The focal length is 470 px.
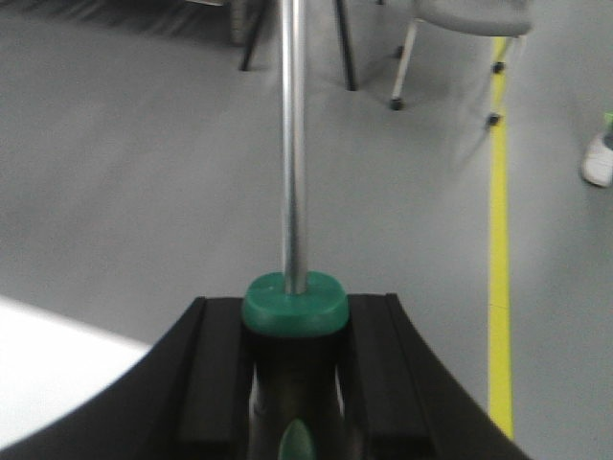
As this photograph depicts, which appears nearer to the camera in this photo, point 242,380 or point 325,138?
point 242,380

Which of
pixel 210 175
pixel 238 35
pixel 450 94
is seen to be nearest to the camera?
pixel 210 175

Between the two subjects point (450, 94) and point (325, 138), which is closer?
point (325, 138)

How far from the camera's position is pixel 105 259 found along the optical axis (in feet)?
4.95

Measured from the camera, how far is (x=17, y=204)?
165.0cm

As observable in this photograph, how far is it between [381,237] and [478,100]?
1.03m

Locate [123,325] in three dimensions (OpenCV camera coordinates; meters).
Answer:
(-0.494, 0.334, 1.354)

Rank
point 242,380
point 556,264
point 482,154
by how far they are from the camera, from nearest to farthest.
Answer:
point 242,380 → point 556,264 → point 482,154

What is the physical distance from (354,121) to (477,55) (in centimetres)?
94.9

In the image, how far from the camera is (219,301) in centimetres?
11.0

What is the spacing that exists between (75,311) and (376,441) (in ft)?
4.87

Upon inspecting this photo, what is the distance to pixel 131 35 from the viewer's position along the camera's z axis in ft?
8.23

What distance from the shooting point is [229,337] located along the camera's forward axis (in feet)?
0.31

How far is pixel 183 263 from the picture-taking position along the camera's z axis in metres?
1.51

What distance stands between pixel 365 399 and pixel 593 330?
1.62m

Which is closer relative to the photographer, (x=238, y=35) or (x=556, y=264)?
(x=556, y=264)

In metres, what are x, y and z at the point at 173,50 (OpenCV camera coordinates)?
(-0.626, -0.805, 2.425)

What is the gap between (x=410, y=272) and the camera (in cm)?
152.5

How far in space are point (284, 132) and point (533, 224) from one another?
5.906ft

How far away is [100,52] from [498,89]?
6.457ft

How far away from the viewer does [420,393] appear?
0.255 ft

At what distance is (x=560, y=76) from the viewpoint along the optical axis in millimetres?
2430

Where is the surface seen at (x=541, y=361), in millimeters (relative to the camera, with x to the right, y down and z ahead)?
(684, 430, 1334)
